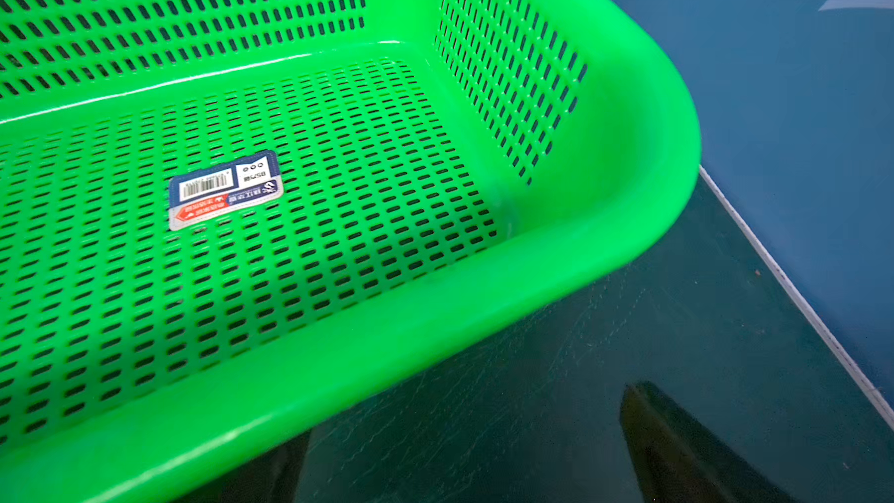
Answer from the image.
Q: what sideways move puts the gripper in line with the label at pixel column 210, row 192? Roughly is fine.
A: left by 144 mm
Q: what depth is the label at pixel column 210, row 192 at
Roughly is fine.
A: 191 mm
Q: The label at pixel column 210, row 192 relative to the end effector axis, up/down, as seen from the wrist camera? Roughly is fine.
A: up by 19 mm
